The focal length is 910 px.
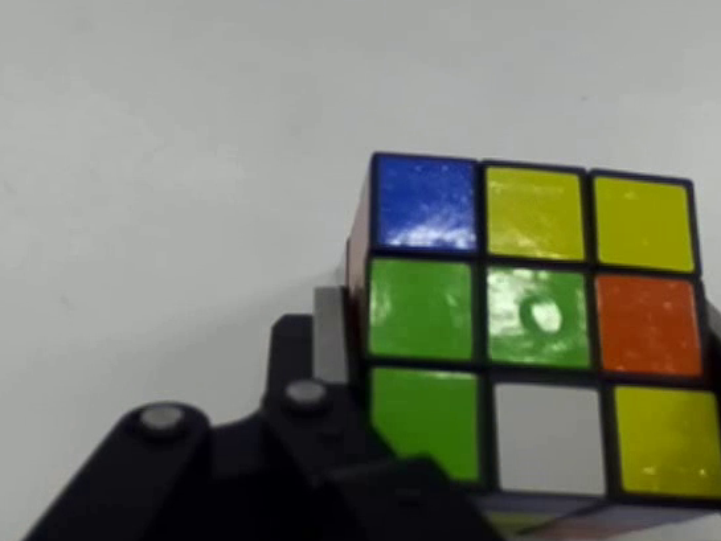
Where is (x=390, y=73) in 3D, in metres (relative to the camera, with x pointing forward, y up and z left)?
(0.209, 0.046, -0.007)

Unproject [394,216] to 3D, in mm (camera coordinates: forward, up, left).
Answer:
(151, 9, -6)

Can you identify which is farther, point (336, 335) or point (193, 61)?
point (193, 61)

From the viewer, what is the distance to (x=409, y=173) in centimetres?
15.5

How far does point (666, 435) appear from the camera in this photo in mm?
144

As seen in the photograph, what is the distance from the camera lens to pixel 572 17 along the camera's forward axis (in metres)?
0.222

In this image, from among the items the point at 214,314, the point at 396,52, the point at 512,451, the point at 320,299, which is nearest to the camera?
the point at 512,451

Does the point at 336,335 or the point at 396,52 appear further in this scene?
the point at 396,52

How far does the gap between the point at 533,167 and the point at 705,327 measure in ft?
0.127

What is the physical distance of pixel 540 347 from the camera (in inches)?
5.77

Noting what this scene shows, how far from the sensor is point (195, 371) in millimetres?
182

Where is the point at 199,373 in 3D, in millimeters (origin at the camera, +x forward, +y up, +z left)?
(182, -21, 33)

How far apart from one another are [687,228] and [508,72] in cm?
7.1

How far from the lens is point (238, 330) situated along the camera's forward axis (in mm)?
186

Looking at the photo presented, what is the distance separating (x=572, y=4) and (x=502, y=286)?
10.3 cm

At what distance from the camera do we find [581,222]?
0.156m

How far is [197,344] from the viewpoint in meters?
0.184

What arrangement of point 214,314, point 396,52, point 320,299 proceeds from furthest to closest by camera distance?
point 396,52
point 214,314
point 320,299

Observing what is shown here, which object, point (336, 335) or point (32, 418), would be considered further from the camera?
point (32, 418)

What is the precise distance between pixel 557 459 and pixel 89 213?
0.352 feet

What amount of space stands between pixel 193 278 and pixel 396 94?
6.3 centimetres

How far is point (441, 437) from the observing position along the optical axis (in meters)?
0.138

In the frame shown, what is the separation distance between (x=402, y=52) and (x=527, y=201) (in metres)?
0.070
